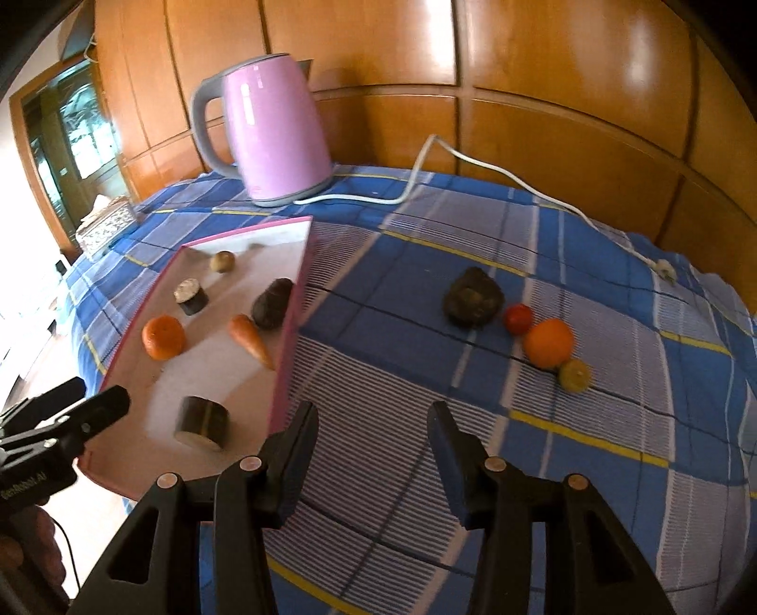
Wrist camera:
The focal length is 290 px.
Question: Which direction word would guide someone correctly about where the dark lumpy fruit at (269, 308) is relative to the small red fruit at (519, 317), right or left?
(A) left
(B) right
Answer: A

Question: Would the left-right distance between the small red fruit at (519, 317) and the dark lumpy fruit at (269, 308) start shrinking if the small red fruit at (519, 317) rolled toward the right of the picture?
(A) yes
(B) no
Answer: B

